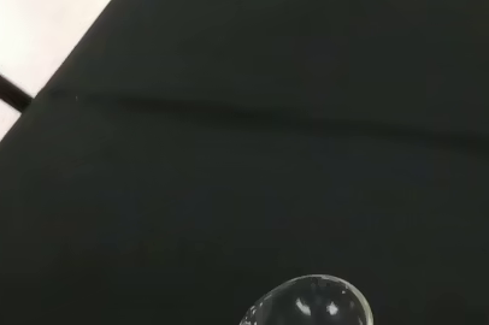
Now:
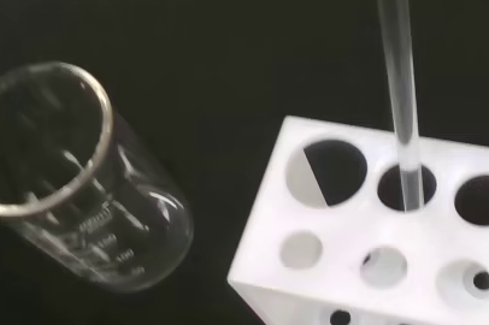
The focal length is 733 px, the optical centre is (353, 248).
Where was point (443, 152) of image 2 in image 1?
out of view
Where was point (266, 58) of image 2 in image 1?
[439, 266]
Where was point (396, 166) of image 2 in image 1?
out of view
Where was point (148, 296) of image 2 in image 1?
out of view
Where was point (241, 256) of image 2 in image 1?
out of view
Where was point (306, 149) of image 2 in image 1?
out of view
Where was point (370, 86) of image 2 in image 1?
out of view
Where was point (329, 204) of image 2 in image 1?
out of view
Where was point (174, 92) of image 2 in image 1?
[364, 289]
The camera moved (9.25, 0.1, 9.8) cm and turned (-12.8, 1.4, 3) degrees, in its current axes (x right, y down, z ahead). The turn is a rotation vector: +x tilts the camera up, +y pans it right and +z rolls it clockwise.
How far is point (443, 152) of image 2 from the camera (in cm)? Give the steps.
Same point in image 1: out of view, so can't triangulate
Estimated depth ≈ 26.4 cm
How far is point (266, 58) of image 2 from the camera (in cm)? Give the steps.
Same point in image 1: (439, 266)
Lens distortion: small
With the camera's turn undone = (439, 266) rotated by (12.8, -1.4, -3) degrees = (419, 96)
Parallax in x = 419 - 266 = 153 px
Pixels from centre = 419 - 353 = 66 px
Depth = (focal length · move right - pixels from centre · move ahead) / parallax = (733 · 9.25 - 66 · 9.8) / 153 = (6780.25 - 646.8) / 153 = 6133.45 / 153 = 40.1 cm
